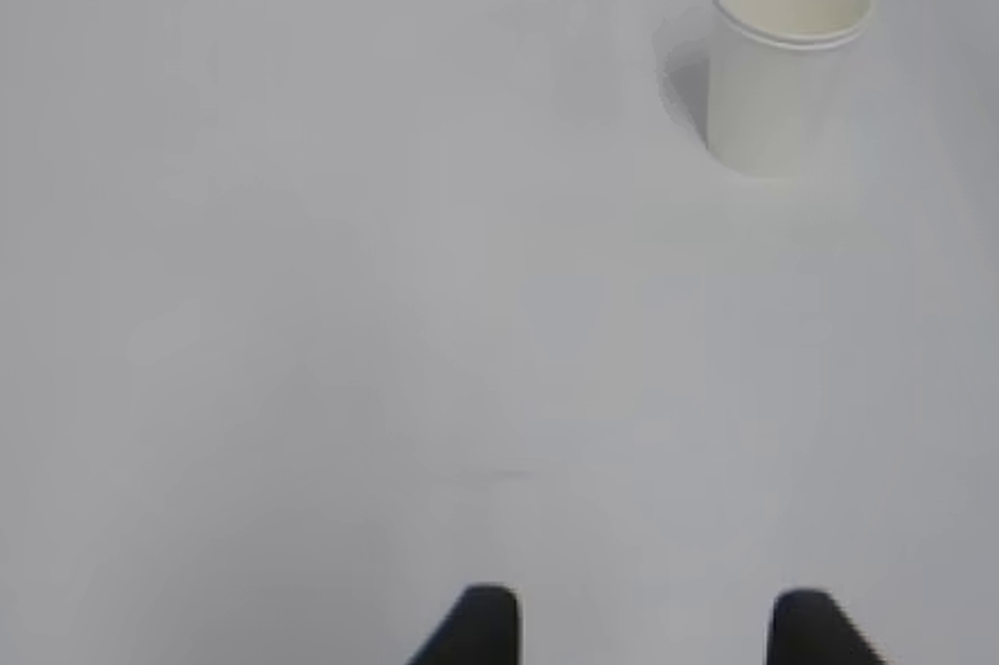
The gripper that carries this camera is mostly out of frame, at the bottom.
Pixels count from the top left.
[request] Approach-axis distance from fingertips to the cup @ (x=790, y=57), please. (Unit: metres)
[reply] 0.370
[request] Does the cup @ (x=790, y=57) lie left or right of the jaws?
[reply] right
